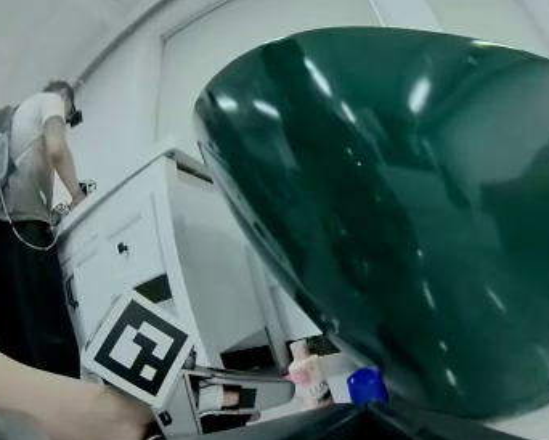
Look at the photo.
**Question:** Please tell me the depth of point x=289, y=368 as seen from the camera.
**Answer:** 375 millimeters

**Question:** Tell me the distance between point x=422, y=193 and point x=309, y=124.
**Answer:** 150 millimeters

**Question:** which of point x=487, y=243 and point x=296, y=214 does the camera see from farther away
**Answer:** Point x=296, y=214

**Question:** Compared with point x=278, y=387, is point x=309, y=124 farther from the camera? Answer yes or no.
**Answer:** Yes

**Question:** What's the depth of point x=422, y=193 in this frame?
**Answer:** 226 millimeters

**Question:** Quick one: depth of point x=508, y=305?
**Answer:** 187 millimeters

